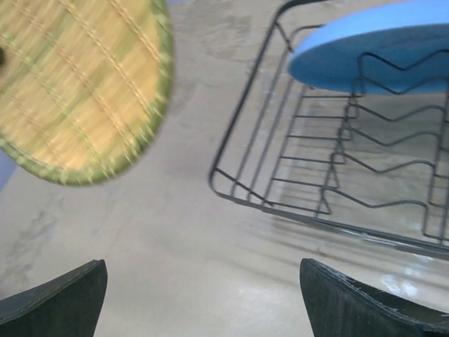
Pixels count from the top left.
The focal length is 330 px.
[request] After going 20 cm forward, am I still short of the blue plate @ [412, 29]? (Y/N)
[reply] N
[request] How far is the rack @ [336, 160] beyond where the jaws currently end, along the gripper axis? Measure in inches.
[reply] 8.7 in
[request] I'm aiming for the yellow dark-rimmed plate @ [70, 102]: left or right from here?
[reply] left
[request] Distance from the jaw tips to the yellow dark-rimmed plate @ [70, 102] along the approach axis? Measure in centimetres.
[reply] 12.7 cm
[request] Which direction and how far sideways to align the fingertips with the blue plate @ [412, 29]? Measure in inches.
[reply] right by 5.2 in
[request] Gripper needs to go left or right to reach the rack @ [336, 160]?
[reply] right
